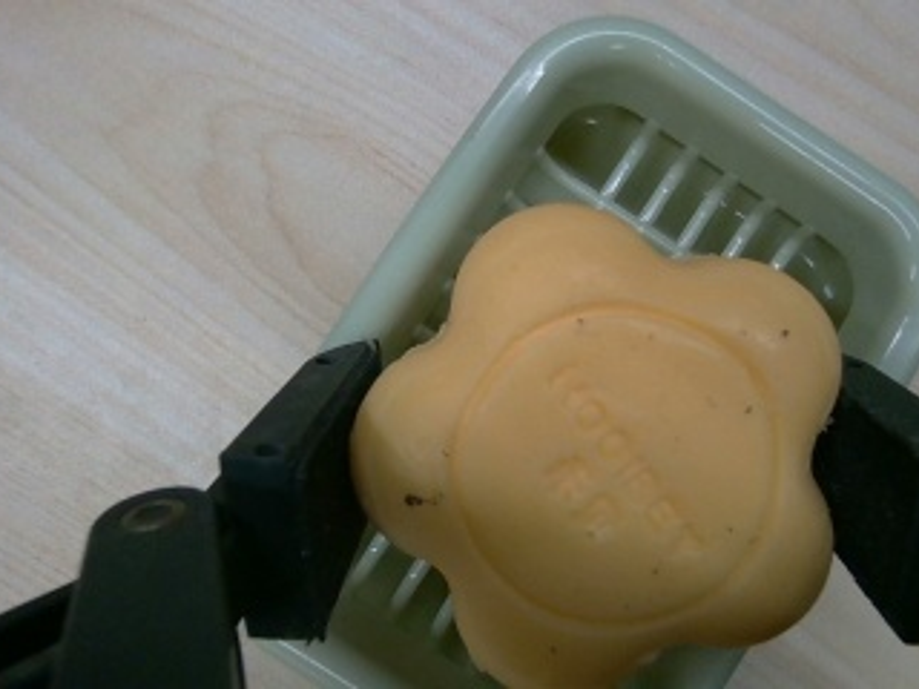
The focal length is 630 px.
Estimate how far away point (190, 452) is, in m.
0.131
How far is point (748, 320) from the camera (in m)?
0.073
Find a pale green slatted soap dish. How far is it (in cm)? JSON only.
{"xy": [621, 127], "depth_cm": 12.2}
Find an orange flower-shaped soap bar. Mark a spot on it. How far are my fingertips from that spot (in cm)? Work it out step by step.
Where the fingertips would meet: at (573, 380), depth ≈ 11.2 cm
Orange flower-shaped soap bar: at (581, 437), depth ≈ 7.0 cm
Ahead = object depth - fingertip depth = 7.0 - 11.2 = -4.2 cm
Right of the fingertips ≈ -0.2 cm
Down from the fingertips ≈ 0.4 cm
Distance = √(ahead² + right² + down²) = √((-4.2)² + (-0.2)² + 0.4²) = 4.2 cm
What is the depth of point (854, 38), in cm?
14.2
